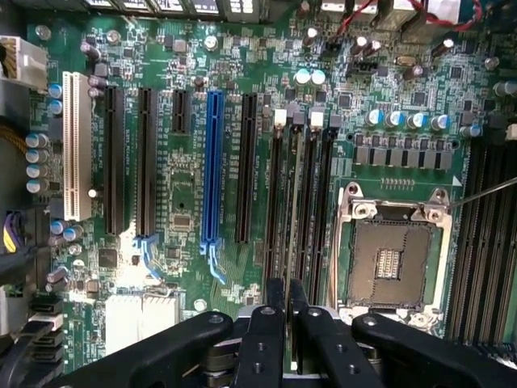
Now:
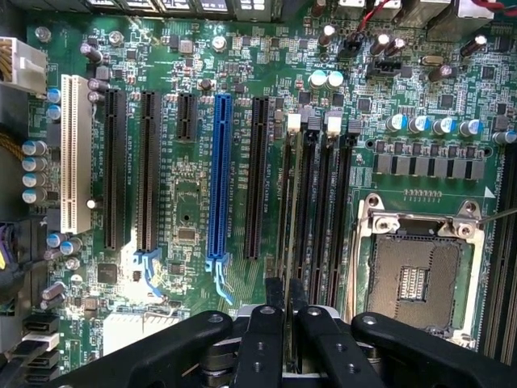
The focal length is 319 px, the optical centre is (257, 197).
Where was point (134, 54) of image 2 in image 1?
[131, 52]
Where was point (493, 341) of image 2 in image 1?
[459, 313]
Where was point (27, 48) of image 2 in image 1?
[29, 45]
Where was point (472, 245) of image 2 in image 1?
[441, 228]
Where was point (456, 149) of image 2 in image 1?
[427, 142]
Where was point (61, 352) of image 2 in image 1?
[65, 331]
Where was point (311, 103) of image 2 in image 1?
[296, 100]
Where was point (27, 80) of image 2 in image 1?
[30, 76]
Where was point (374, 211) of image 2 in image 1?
[354, 198]
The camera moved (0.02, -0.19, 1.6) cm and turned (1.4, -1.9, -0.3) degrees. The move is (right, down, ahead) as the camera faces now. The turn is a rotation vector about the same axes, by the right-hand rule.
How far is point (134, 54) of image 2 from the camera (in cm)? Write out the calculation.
In image 1: (131, 52)
Lens distortion: small
With the camera's turn undone = (131, 52) rotated by (-1.4, 1.9, 0.3) degrees = (145, 62)
Shift in x = 145 - 134 = 11 px
Pixels from centre = 145 - 257 = -112 px
Depth = (focal length · move right - pixels from centre · move ahead) / shift = (319 · 0.02 - (-112) · 1.6) / 11 = (6.38 - (-179.2)) / 11 = 185.58 / 11 = 16.9 cm
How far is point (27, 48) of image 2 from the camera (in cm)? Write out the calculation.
In image 1: (29, 45)
Lens distortion: small
With the camera's turn undone = (29, 45) rotated by (-1.4, 1.9, 0.3) degrees = (48, 57)
Shift in x = 48 - 27 = 21 px
Pixels from centre = 48 - 257 = -209 px
Depth = (focal length · move right - pixels from centre · move ahead) / shift = (319 · 0.02 - (-209) · 1.6) / 21 = (6.38 - (-334.4)) / 21 = 340.78 / 21 = 16.2 cm
